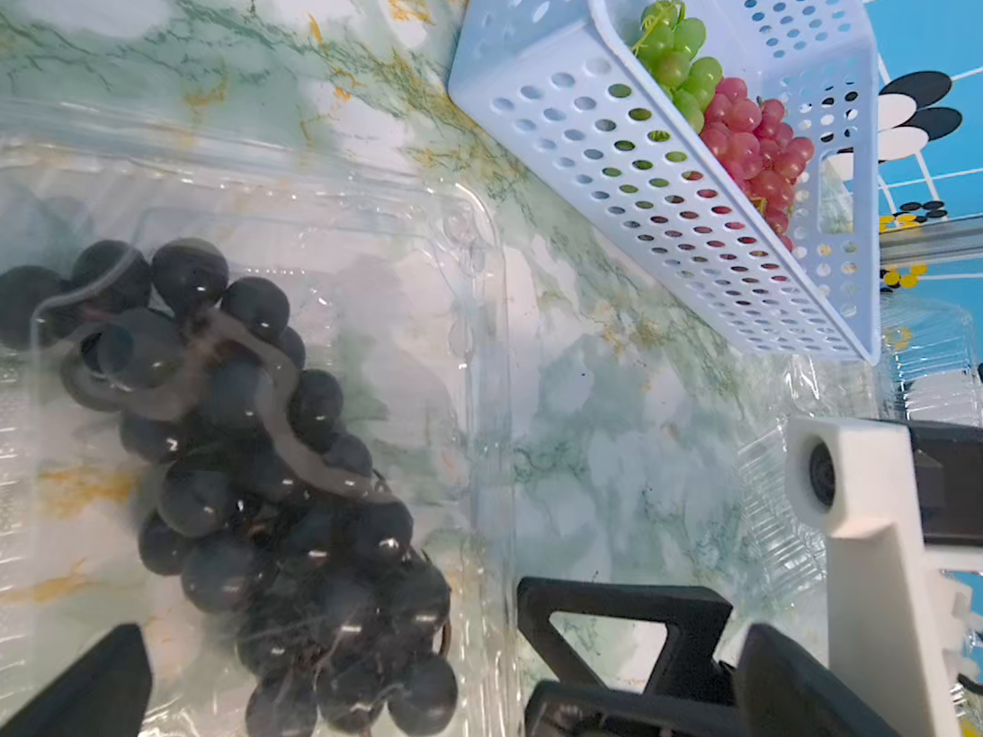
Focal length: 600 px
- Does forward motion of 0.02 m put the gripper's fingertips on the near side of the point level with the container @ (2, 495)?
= Yes
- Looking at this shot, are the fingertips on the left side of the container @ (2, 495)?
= No
